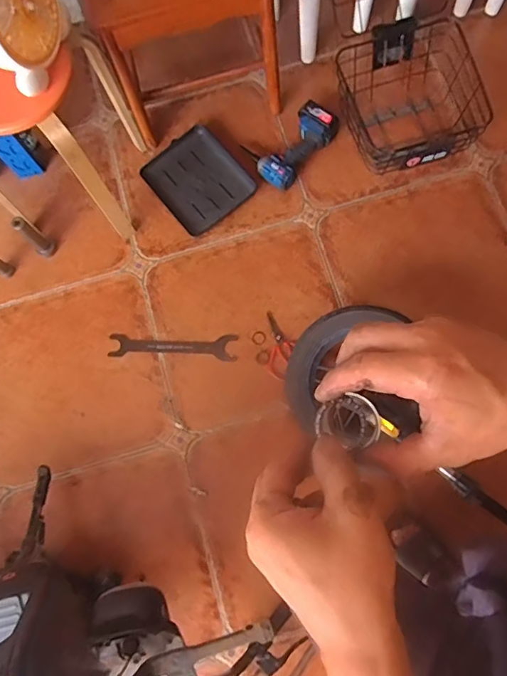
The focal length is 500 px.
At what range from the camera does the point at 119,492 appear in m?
1.219

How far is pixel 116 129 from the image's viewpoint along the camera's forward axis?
1.458m

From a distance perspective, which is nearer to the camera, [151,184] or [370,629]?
[370,629]

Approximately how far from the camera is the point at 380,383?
288 millimetres

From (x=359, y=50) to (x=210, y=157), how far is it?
0.466m

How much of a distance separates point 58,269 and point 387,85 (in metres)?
1.012

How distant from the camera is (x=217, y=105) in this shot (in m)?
1.411

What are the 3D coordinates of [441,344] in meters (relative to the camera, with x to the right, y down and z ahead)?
(0.105, 0.004, 0.278)

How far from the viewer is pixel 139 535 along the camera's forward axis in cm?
120.1

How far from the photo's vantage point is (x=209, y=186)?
1387 millimetres

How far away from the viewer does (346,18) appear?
1.348m

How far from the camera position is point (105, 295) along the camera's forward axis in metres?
1.338

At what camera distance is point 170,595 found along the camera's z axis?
115.4cm

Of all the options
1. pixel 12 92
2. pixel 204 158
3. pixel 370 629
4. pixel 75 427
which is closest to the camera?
pixel 370 629

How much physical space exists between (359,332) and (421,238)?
1.096 m

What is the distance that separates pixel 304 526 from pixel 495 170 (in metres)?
1.351

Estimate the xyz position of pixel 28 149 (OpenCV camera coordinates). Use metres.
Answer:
(-0.617, -0.516, 1.405)

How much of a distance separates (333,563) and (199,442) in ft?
3.314

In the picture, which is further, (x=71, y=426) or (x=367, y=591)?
(x=71, y=426)

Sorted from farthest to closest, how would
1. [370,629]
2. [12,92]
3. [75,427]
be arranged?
[75,427]
[12,92]
[370,629]

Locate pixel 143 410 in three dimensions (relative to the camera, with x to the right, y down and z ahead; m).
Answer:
(-0.275, 0.182, 1.268)

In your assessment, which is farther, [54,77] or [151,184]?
[151,184]

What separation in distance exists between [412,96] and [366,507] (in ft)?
4.623
